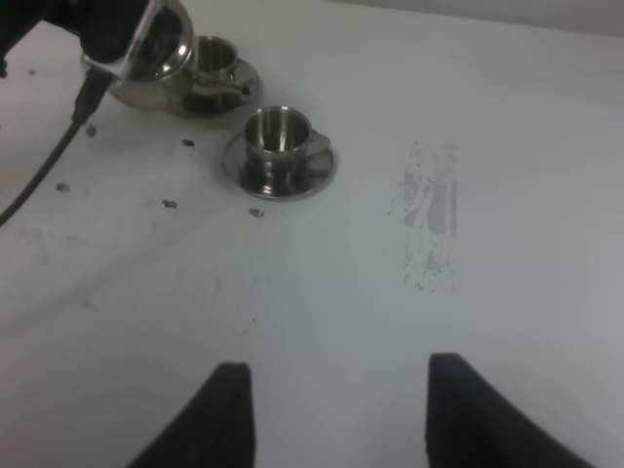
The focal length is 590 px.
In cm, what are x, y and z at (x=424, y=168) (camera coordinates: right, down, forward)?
(10.2, -6.2, 52.1)

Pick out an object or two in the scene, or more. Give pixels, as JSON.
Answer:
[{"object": "teapot", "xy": [156, 49]}]

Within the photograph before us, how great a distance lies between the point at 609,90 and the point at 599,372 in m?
0.339

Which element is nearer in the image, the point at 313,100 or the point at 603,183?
the point at 603,183

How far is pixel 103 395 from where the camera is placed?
1.224 ft

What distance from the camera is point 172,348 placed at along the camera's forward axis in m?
0.396

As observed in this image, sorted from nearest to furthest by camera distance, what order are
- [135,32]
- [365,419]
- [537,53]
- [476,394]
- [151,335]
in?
1. [476,394]
2. [135,32]
3. [365,419]
4. [151,335]
5. [537,53]

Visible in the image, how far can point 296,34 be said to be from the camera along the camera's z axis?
648 millimetres

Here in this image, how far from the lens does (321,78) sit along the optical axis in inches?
23.60

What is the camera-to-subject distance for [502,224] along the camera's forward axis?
18.99 inches

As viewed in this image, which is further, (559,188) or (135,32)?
(559,188)

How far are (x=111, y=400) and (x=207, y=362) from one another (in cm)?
6.2

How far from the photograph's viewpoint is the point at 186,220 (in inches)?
18.46

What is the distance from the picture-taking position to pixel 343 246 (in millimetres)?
460

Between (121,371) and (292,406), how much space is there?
0.114 m

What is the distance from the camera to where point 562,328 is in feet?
1.384

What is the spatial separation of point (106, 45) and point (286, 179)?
0.184 metres

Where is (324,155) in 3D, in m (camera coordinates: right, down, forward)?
(0.012, -0.072, 0.513)
